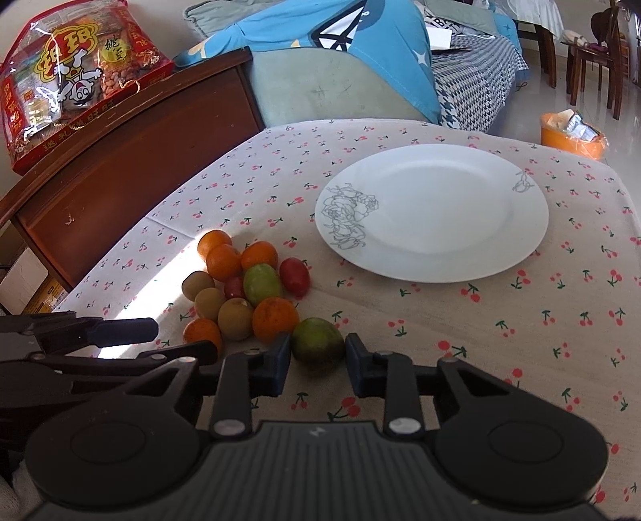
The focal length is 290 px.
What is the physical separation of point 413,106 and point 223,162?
0.984ft

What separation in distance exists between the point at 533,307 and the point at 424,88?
32.0 cm

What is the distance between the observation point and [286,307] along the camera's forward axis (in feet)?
0.592

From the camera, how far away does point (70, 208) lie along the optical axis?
302mm

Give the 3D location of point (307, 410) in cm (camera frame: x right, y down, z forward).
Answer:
(-0.5, 7.8, 15.2)

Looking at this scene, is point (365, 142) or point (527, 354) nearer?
point (527, 354)

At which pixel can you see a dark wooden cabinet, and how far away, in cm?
[132, 160], 35.6 cm

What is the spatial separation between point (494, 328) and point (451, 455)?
5.31 inches

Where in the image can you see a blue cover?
[390,47]

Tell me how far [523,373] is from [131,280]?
35.7 cm

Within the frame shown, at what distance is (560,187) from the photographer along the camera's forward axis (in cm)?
21.7

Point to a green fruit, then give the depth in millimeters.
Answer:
(317, 348), 154 millimeters

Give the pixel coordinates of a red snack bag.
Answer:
(68, 84)

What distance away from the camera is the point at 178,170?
42.0 cm

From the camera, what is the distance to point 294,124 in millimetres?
479

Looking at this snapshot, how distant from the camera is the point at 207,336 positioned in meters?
0.181

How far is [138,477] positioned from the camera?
3.6 cm

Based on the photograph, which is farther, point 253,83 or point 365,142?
point 253,83

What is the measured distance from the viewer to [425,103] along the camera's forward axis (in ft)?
1.127

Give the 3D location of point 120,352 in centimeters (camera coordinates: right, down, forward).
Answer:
(-17.3, 7.4, 21.7)

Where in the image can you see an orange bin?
(569, 140)

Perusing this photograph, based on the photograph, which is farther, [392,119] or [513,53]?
[513,53]
